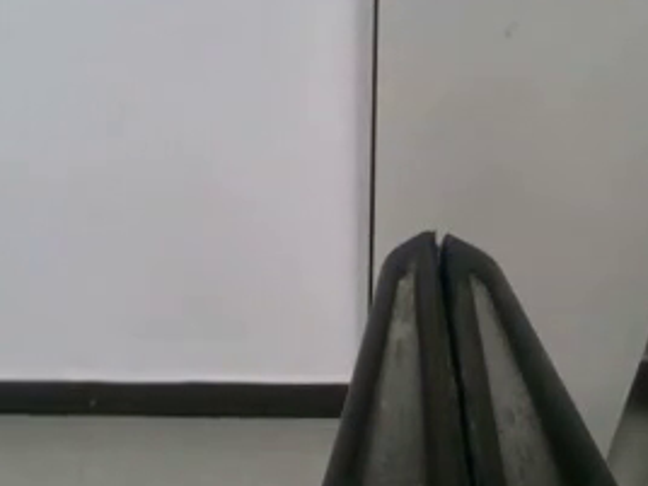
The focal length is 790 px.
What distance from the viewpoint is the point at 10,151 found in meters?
0.776

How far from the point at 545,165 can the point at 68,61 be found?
441 mm

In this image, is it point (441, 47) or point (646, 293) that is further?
point (646, 293)

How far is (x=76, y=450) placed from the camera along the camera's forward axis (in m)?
0.965

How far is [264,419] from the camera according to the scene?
3.252 ft

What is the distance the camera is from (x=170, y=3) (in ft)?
2.235

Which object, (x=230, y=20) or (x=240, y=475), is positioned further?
(x=240, y=475)

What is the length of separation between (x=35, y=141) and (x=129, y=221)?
11.6 cm

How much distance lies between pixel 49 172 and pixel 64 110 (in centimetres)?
7.4

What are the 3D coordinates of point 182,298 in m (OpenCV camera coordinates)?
(-0.154, 0.062, 0.884)

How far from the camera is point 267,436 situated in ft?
3.190

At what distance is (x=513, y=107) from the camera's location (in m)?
0.454

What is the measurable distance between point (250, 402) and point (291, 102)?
0.410 meters

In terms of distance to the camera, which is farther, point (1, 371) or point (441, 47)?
point (1, 371)

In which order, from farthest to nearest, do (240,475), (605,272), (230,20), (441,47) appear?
(240,475)
(230,20)
(605,272)
(441,47)

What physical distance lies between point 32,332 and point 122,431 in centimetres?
16.5

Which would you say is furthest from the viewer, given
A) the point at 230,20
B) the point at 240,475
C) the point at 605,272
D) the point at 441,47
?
the point at 240,475

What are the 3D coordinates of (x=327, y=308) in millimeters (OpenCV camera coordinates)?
(5, 73, 887)

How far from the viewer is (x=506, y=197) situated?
493 millimetres

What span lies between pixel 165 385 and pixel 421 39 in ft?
2.139

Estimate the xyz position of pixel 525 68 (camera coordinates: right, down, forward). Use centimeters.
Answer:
(11.2, -9.6, 44.0)

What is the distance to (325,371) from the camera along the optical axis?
0.949 metres

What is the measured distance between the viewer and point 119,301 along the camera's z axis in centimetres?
89.0
